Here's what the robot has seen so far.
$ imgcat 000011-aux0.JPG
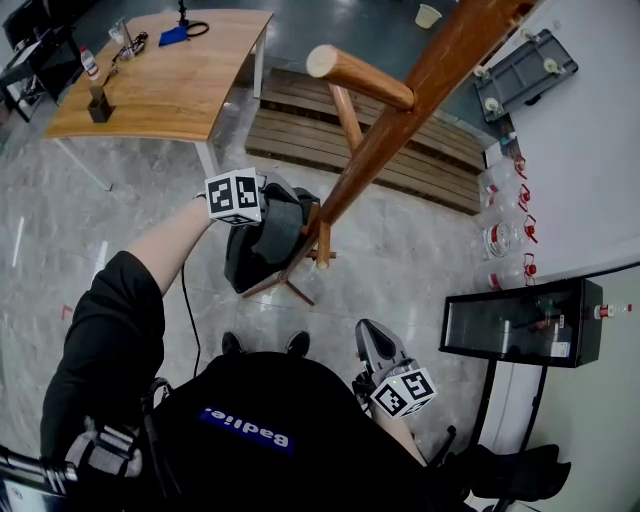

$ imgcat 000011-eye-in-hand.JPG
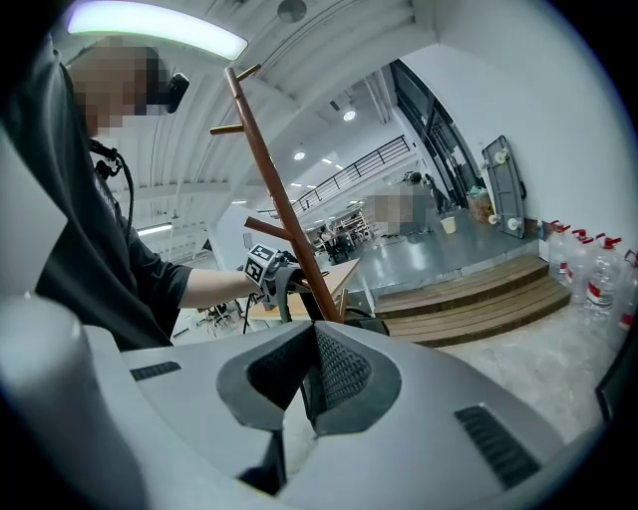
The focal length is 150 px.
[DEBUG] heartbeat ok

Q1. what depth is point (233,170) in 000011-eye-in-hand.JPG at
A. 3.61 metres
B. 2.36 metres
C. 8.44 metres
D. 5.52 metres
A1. B

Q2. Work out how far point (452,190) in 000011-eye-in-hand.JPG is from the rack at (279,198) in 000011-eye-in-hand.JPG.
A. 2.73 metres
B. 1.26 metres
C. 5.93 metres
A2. C

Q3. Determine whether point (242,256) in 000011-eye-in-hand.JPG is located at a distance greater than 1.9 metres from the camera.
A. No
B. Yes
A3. B

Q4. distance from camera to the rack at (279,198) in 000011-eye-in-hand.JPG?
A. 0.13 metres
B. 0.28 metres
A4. B

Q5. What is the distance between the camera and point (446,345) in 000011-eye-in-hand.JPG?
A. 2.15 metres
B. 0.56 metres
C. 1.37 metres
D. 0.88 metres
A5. D

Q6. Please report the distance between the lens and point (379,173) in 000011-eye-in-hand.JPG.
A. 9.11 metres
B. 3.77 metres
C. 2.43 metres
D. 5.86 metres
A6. D

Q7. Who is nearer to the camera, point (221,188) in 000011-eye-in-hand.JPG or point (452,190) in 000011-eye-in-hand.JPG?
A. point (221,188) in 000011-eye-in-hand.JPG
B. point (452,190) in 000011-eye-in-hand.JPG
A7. A

